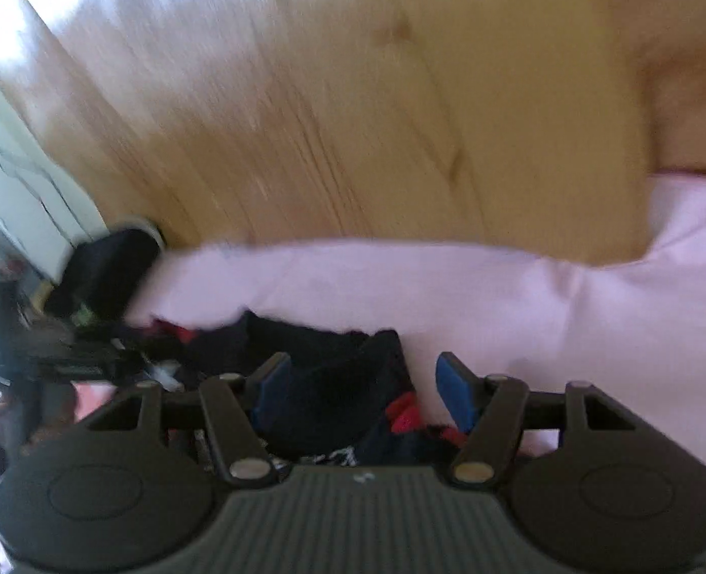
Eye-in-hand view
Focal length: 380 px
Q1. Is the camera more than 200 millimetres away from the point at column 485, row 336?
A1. Nope.

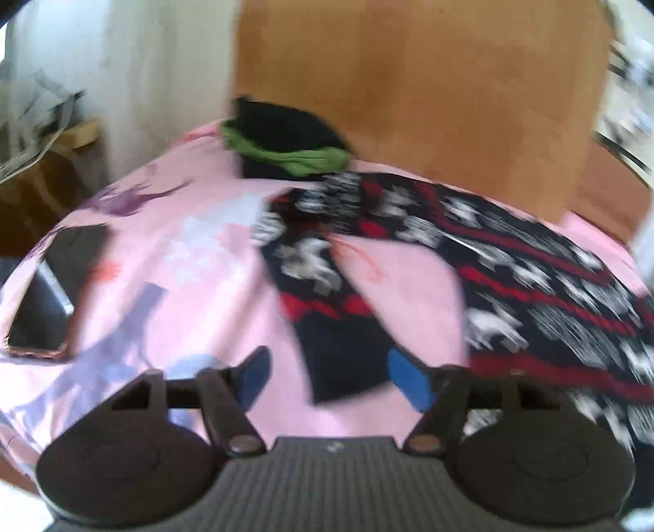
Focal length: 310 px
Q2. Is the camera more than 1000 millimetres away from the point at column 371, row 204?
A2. Nope.

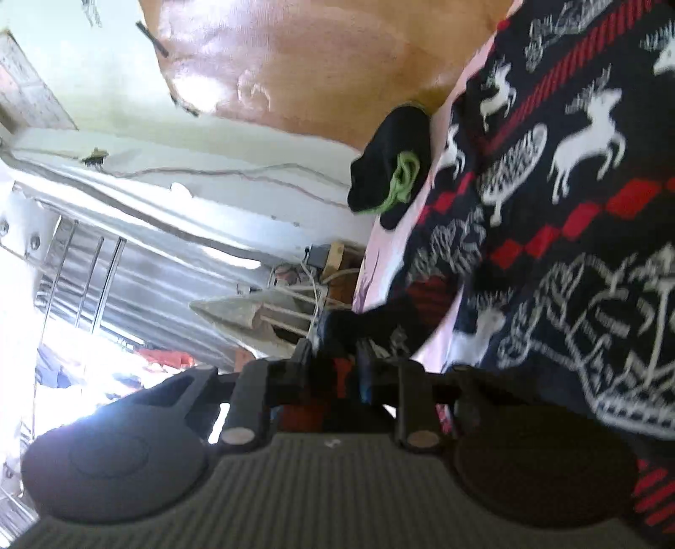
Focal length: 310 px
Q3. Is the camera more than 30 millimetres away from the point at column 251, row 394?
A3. Yep.

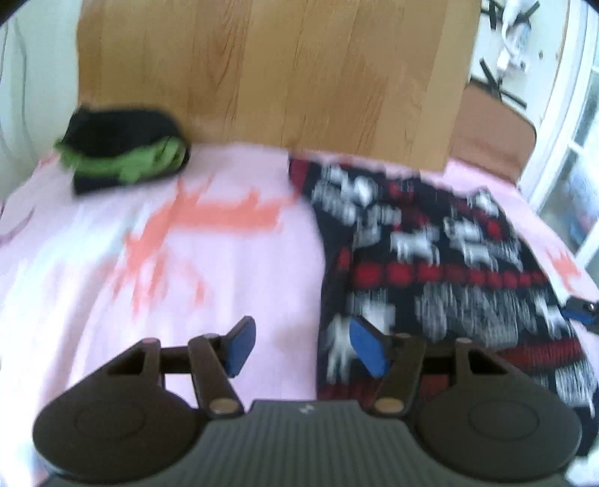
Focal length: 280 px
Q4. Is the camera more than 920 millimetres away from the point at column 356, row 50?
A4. Nope.

